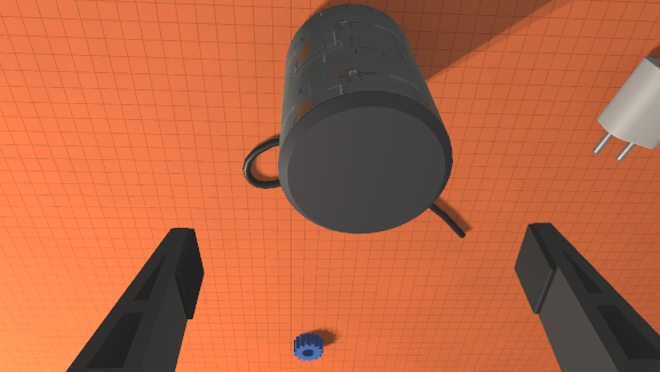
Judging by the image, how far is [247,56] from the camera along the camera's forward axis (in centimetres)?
28.5

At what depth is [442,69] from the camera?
0.965 ft

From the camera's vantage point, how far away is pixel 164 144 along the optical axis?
0.32 m

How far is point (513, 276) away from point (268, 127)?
0.812 ft

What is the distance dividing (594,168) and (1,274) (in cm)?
45.9

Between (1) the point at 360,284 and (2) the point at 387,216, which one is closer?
(2) the point at 387,216

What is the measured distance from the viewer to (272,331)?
44.9cm

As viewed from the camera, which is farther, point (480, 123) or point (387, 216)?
point (480, 123)

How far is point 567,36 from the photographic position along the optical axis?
0.933 ft

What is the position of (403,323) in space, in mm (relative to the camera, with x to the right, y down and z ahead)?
(68, 127, 449)

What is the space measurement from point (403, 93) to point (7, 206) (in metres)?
0.31

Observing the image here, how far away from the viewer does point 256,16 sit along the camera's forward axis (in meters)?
0.27

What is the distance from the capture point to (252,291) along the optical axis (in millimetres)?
413

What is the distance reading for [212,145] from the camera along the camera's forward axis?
322 mm

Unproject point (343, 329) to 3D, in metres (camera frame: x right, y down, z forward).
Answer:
(0.013, 0.132, 0.451)

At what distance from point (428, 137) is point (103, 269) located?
308 millimetres
